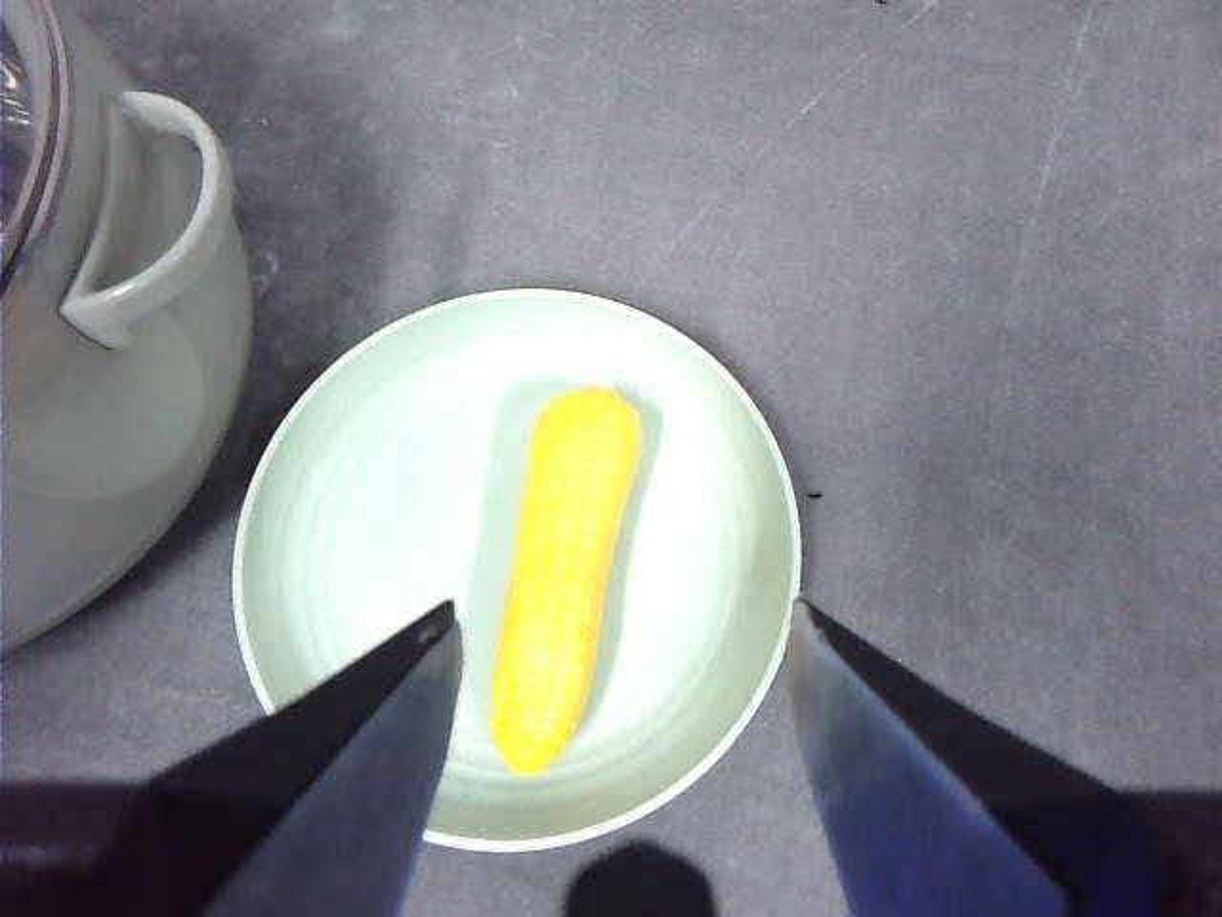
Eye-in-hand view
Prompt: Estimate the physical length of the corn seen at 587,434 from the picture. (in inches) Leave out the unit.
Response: 5.2

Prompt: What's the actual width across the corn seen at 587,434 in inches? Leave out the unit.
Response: 1.2

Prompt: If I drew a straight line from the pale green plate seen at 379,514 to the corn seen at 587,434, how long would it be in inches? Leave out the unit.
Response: 3.5

